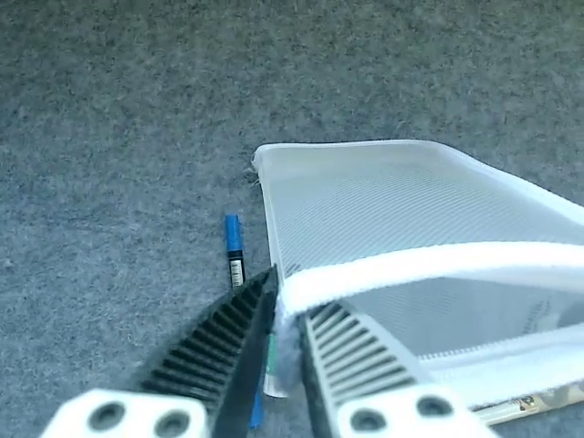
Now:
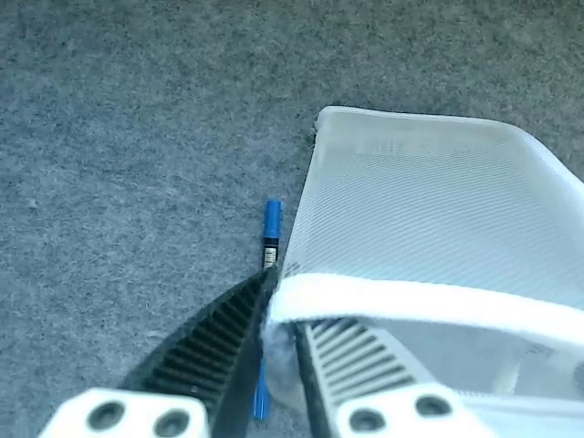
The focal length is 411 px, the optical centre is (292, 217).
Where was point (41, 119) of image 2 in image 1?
[5, 184]
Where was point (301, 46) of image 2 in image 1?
[232, 69]
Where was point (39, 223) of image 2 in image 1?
[17, 280]
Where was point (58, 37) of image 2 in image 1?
[9, 107]
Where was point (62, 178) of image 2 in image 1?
[32, 234]
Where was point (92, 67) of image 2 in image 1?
[44, 127]
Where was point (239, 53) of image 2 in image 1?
[175, 87]
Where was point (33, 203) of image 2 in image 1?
[8, 263]
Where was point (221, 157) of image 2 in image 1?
[175, 185]
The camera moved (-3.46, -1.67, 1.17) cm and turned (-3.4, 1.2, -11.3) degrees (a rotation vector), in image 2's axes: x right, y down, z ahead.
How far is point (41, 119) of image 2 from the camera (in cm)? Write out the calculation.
Match in image 1: (5, 184)
Lens distortion: small
Without the rotation = (5, 184) rotated by (3.4, -1.2, 11.3) degrees = (4, 101)
Shift in x = 4 - 41 = -37 px
Pixels from centre = 4 - 292 = -288 px
Depth = (focal length × move right - pixels from centre × move ahead) / shift = (411 × (-3.46) - (-288) × 1.17) / (-37) = (-1422.06 - (-336.96)) / (-37) = -1085.1 / (-37) = 29.3 cm
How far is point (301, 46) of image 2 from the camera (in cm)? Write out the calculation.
Match in image 1: (232, 69)
Lens distortion: small
Without the rotation = (232, 69) rotated by (3.4, -1.2, 11.3) degrees = (255, 30)
Shift in x = 255 - 301 = -46 px
Pixels from centre = 255 - 292 = -37 px
Depth = (focal length × move right - pixels from centre × move ahead) / shift = (411 × (-3.46) - (-37) × 1.17) / (-46) = (-1422.06 - (-43.29)) / (-46) = -1378.77 / (-46) = 30.0 cm
